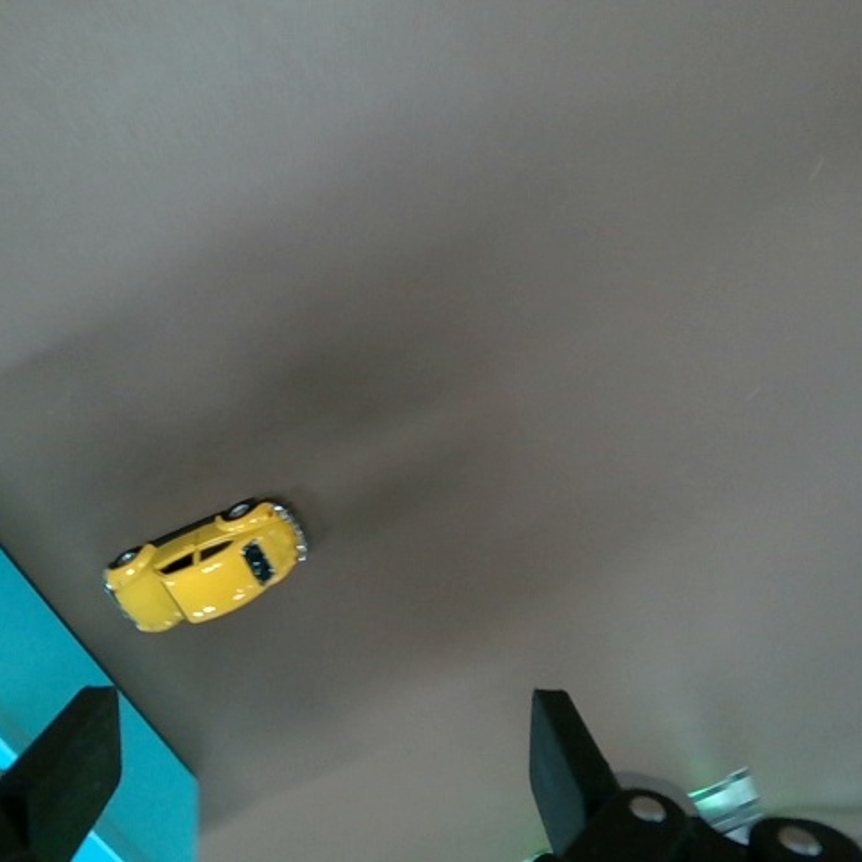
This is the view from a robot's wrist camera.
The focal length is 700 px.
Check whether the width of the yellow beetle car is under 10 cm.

Yes.

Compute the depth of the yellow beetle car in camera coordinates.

36.1 cm.

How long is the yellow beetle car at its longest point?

10.7 cm.

